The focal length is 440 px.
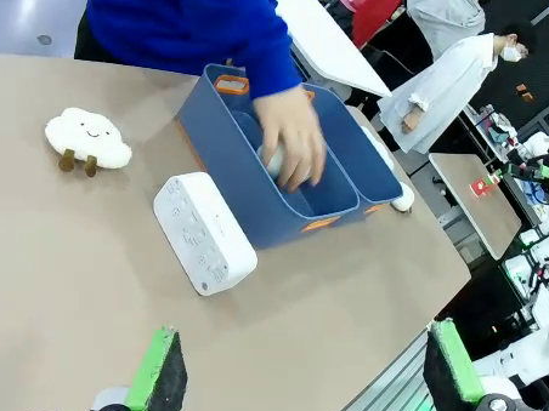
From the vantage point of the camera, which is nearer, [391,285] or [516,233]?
[391,285]

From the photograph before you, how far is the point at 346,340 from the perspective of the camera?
2.035 feet

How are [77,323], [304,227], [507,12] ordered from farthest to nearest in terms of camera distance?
[507,12], [304,227], [77,323]

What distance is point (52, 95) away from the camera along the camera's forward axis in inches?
20.18

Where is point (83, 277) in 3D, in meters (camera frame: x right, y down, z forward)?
(-0.192, 0.070, 0.410)

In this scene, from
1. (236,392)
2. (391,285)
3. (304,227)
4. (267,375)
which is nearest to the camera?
(236,392)

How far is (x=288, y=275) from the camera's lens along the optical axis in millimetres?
624

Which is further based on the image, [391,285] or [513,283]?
[513,283]

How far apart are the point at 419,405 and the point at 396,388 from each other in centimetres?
8.9

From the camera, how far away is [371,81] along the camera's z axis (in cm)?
165.4

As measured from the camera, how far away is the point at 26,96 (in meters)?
0.481

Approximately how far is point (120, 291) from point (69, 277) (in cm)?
5.6

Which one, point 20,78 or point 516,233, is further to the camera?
point 516,233

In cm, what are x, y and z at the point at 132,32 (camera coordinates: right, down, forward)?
(-24.3, -29.5, 68.6)

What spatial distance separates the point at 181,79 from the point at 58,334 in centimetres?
49.6

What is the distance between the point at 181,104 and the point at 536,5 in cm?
420.3

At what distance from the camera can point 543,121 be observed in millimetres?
3668

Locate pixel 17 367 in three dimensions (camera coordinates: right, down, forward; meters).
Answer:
(-0.221, 0.135, 0.313)

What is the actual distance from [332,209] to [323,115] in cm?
29.3

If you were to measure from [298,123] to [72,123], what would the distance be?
31.0 cm

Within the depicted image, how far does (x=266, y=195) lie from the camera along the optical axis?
0.557 m

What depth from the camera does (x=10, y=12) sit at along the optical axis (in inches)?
66.18

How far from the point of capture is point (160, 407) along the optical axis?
11.1 centimetres
